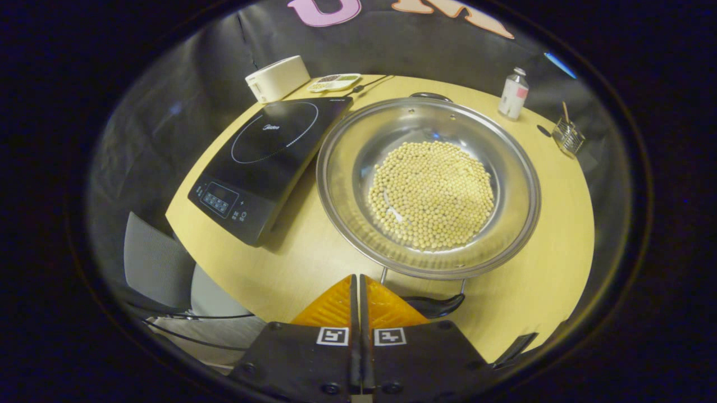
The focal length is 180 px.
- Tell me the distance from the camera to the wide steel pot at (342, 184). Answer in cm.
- approximately 21.1 cm
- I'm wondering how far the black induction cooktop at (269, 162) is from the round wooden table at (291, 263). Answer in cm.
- approximately 16.5 cm
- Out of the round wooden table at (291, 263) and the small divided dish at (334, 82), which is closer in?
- the round wooden table
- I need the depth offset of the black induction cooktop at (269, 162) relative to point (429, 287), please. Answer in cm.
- approximately 6.1 cm
